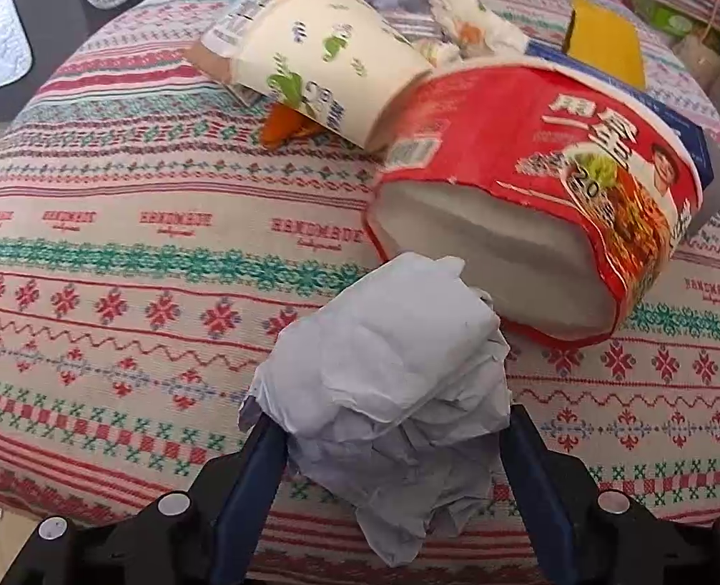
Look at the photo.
### From where this photo was taken, how far away is pixel (501, 294) in inches? Round it. Digits only.
5

### what is distance of pixel (116, 71) to the camera
[inches] Round it. Digits only.
11

### How distant is pixel (116, 71) from pixel (693, 293) in inches? Round it. Digits only.
16

### Please identify which of pixel (662, 144) and pixel (161, 344) is nearest the camera.
pixel (662, 144)

### Which is further off, pixel (189, 427) or pixel (244, 300)?
pixel (244, 300)

